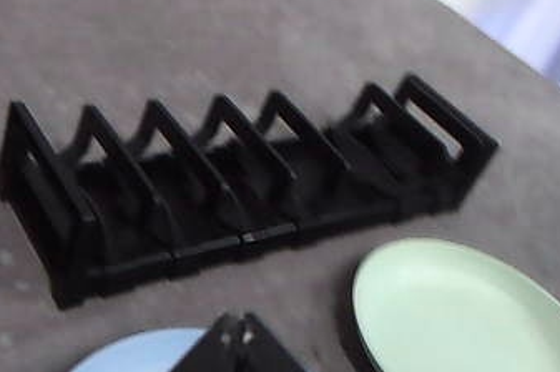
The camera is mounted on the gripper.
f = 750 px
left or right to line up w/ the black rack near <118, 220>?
Left
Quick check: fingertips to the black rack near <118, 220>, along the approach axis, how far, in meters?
About 0.352 meters
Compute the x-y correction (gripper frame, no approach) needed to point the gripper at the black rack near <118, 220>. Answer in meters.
Left: 0.080 meters, down: 0.126 meters
